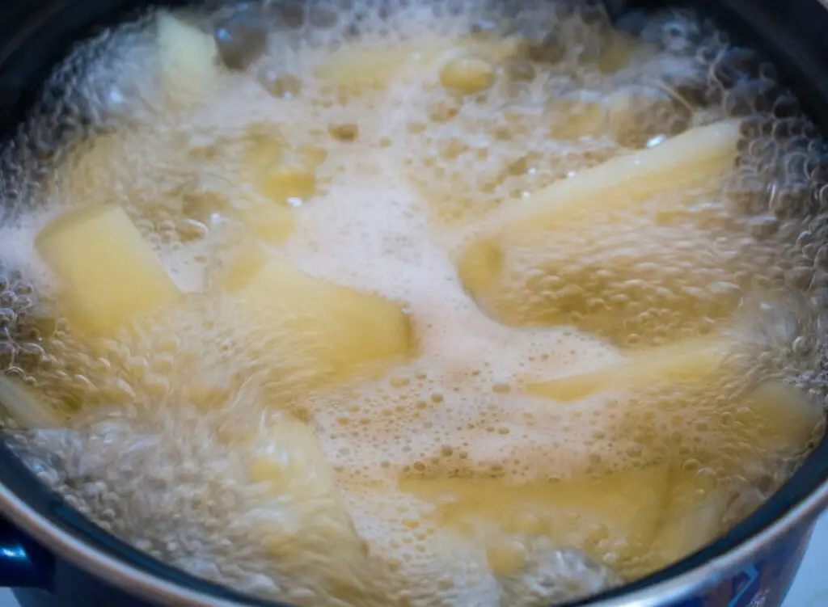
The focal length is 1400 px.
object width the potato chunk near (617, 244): 43 mm
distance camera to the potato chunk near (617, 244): 334 mm
